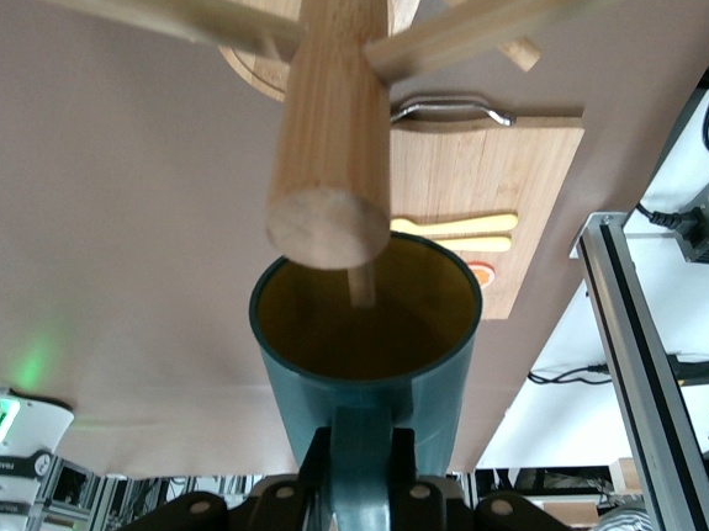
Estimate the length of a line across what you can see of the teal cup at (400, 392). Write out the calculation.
Physical size ≈ 6.7 cm
Opposite edges: (286, 430), (466, 371)
Apparent size = √((466 − 286)² + (430 − 371)²) = 189 px
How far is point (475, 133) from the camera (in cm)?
40.3
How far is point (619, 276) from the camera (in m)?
0.480
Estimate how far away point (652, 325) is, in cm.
45.0
